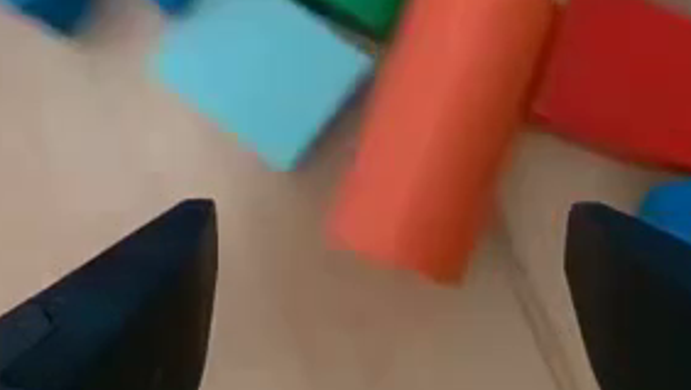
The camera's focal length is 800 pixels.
(1) Compute the depth of the orange cylinder located at [439, 109] in camera coordinates. Roughly is fine.
Solution: The z-distance from the camera to the orange cylinder located at [439, 109] is 6 inches.
(2) Compute the depth of point [167, 116] in camera coordinates. Roughly is fine.
Solution: The z-distance from the camera to point [167, 116] is 7 inches.
(3) Compute the depth of point [226, 121] in camera coordinates. Roughly is fine.
Solution: The z-distance from the camera to point [226, 121] is 6 inches.
